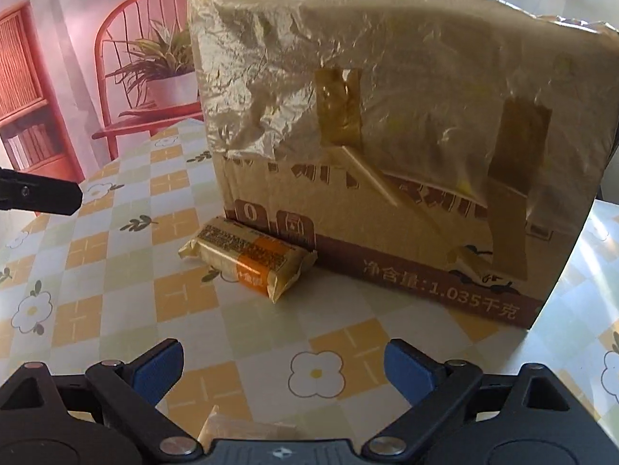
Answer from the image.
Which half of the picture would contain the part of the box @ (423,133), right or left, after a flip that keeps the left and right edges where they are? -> right
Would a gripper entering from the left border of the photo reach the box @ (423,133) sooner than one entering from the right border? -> no
